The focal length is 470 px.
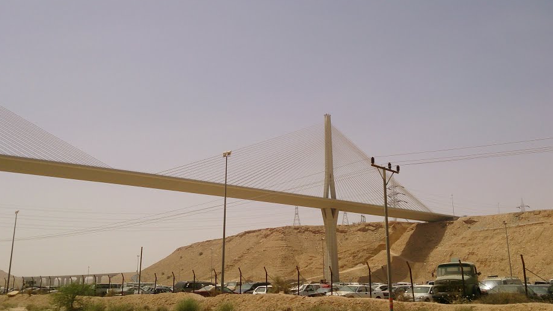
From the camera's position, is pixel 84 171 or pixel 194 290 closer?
pixel 194 290

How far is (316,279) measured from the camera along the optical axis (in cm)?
6881

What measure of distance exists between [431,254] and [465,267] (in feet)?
148

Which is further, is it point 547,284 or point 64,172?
point 64,172

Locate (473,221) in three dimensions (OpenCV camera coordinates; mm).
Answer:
(32192, 10740, 76827)

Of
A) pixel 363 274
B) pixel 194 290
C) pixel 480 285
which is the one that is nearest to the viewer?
pixel 480 285

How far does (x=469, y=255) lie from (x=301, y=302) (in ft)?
157

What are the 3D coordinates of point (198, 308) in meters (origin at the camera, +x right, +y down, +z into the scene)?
(-4.64, 9.17, 27.97)

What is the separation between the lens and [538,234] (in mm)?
61961

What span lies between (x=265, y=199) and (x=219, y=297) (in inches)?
1432

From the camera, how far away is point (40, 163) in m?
49.6

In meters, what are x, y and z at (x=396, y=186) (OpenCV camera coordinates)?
(19.03, 4.98, 74.65)

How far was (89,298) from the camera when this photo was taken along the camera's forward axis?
114ft

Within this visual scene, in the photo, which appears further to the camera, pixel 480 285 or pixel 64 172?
pixel 64 172

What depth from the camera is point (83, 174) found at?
53.8m

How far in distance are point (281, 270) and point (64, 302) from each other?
48661 millimetres

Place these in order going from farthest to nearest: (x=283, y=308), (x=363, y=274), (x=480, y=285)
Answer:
1. (x=363, y=274)
2. (x=480, y=285)
3. (x=283, y=308)

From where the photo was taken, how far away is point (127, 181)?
2237 inches

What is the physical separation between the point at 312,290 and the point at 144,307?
12586 millimetres

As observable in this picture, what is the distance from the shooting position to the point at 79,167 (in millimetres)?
51953

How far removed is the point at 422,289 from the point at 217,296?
12889mm

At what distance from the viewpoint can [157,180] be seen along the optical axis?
190ft

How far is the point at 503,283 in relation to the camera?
32226 millimetres
